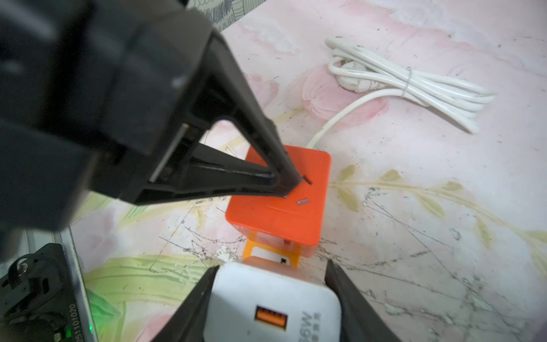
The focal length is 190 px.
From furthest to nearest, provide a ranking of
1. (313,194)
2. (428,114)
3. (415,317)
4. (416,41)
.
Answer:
(416,41)
(428,114)
(415,317)
(313,194)

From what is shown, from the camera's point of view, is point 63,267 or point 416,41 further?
point 416,41

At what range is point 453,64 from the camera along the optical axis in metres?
0.250

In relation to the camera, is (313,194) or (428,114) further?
(428,114)

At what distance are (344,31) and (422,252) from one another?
0.310 meters

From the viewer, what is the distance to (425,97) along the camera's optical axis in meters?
0.231

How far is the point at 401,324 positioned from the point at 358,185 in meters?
0.116

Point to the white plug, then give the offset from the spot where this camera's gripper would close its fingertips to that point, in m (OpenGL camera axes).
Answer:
(275, 295), offset (0.001, 0.006, 0.024)

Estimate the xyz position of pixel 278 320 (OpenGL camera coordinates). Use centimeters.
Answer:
(0.3, -5.2, -7.0)

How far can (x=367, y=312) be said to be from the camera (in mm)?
64

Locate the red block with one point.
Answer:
(280, 213)

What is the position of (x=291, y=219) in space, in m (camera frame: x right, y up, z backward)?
(0.013, -0.029, -0.117)

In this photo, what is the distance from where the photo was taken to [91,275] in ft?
0.687

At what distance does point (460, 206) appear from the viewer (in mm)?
189

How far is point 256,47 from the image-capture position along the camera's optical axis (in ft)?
1.073

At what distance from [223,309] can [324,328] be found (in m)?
0.037

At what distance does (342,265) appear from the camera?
18.3 cm

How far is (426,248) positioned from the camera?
0.179 m

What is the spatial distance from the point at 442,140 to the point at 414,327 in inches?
7.12
